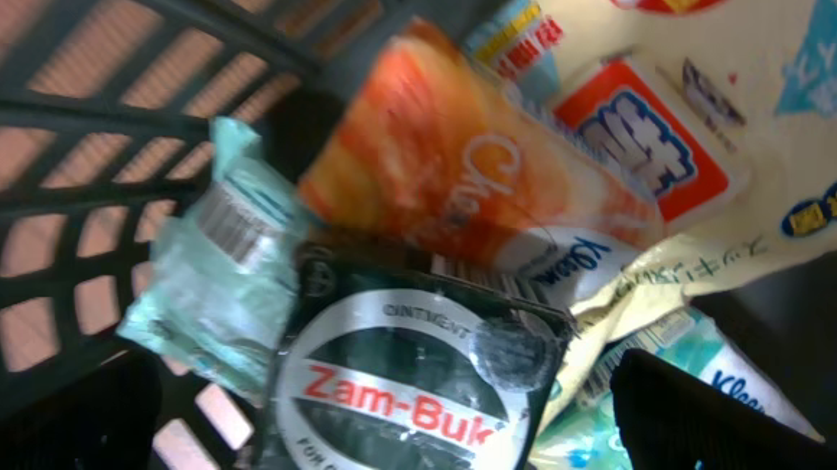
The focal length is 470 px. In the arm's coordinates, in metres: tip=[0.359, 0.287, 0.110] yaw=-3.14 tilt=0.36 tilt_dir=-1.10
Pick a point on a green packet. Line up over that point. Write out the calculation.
Green packet: at (417, 361)
Going straight down, the gripper lands at: (383, 359)
Gap right in the picture ≈ 0.008 m
Gap up in the picture ≈ 0.000 m
Picture right, in the arm's axes = (cos(yaw), sin(yaw)) = (cos(-3.14), sin(-3.14)) = (-1.000, -0.002)
Picture up, in the arm's axes = (-sin(yaw), cos(yaw)) = (0.002, -1.000)
Move = gap right × picture right + gap up × picture up = 0.008 × (-1.000, -0.002) + 0.000 × (0.002, -1.000) = (-0.008, 0.000) m
Target = tip + move = (0.359, 0.287) + (-0.008, 0.000) = (0.351, 0.287) m
Distance to move = √((-0.008)² + 0.000²) = 0.008 m
Already lined up (within 0.02 m)? 0.008 < 0.02, so yes
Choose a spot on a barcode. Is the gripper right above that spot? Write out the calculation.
Barcode: at (238, 231)
Going straight down, the gripper lands at: (383, 359)
Gap right in the picture ≈ -0.047 m
Gap up in the picture ≈ 0.021 m
Picture right, in the arm's axes = (cos(yaw), sin(yaw)) = (cos(-3.14), sin(-3.14)) = (-1.000, -0.002)
Picture up, in the arm's axes = (-sin(yaw), cos(yaw)) = (0.002, -1.000)
Move = gap right × picture right + gap up × picture up = -0.047 × (-1.000, -0.002) + 0.021 × (0.002, -1.000) = (0.047, -0.021) m
Target = tip + move = (0.359, 0.287) + (0.047, -0.021) = (0.406, 0.266) m
Distance to move = √(0.047² + (-0.021)²) = 0.051 m
Lined up (within 0.02 m)? 0.051 ≥ 0.02, so no
